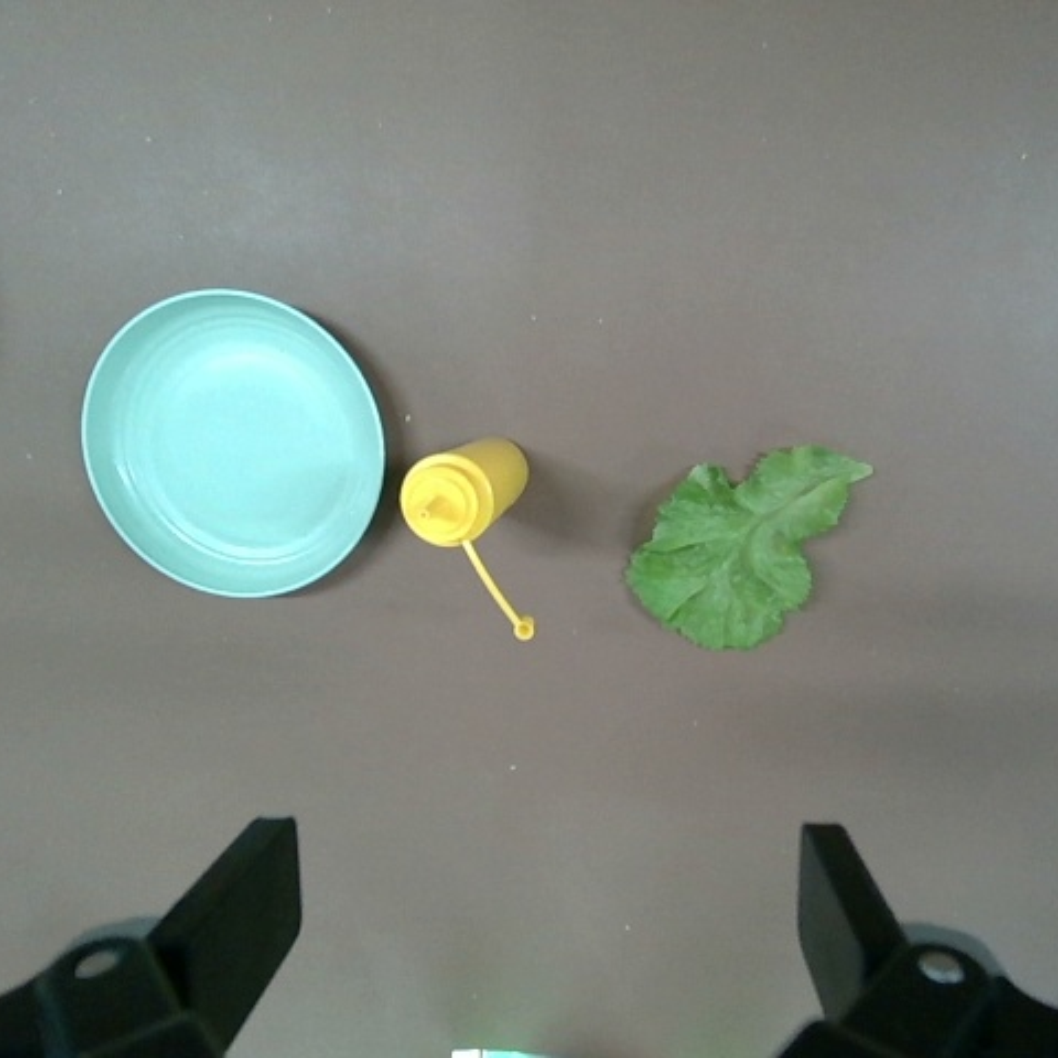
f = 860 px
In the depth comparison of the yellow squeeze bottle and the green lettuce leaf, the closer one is the yellow squeeze bottle.
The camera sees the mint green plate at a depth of 57cm.
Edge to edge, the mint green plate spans 20cm.
